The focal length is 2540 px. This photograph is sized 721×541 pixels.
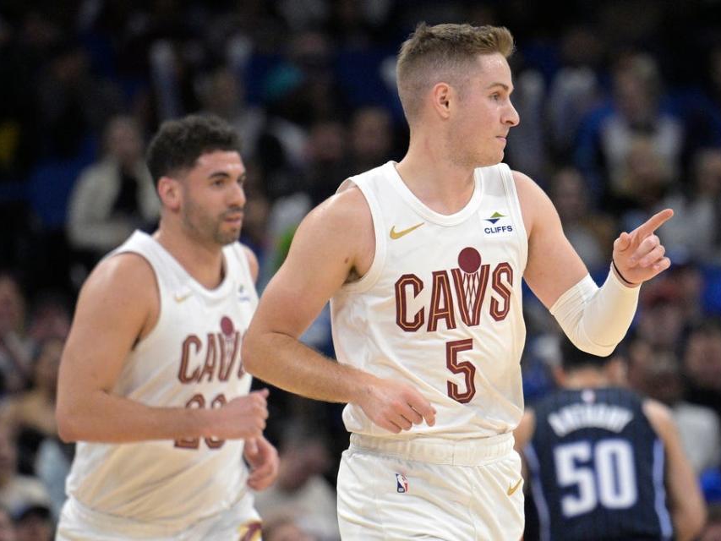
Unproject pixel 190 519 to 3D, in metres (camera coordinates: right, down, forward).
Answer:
(-0.76, 1.11, 11.34)

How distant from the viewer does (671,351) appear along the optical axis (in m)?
20.7

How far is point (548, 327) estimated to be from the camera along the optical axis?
2146cm

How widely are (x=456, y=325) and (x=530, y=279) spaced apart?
0.75 m

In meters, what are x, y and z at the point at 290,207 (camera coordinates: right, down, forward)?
(-0.63, -0.56, 22.68)

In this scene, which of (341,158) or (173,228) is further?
(341,158)

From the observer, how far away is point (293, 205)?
74.4ft

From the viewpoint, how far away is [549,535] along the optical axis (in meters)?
13.0

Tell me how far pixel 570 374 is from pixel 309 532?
4.81 metres

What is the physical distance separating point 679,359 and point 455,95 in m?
11.7

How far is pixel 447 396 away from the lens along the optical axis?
9.02 meters

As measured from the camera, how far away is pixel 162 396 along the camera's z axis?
11255 millimetres

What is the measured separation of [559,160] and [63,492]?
8.74 metres

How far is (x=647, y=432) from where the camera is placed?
13.0 meters

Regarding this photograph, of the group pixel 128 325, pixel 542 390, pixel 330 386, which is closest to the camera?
pixel 330 386

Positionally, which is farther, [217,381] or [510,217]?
[217,381]

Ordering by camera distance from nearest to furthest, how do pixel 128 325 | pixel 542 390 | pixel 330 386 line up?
pixel 330 386
pixel 128 325
pixel 542 390

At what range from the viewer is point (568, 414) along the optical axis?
13057 mm

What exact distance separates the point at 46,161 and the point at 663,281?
6.70 meters

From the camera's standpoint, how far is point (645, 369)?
19160mm

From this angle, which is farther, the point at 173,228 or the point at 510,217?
the point at 173,228

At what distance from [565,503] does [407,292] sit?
4.14 metres

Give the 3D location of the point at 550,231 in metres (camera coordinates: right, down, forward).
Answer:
(0.72, -0.15, 9.61)
